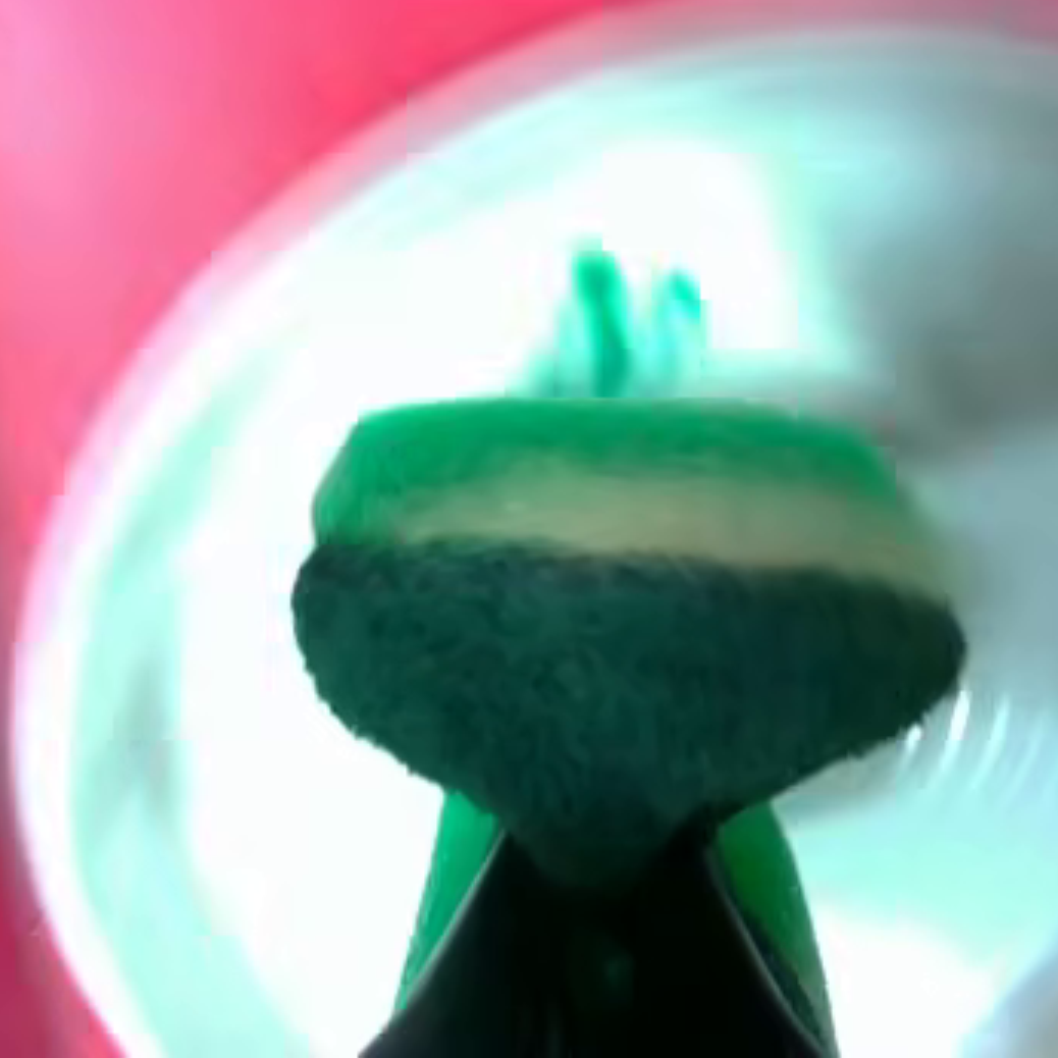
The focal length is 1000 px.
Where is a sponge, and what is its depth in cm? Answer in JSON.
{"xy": [625, 625], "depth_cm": 8.1}
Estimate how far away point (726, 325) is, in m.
0.122
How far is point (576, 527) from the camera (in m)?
0.082
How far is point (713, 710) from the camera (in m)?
0.082
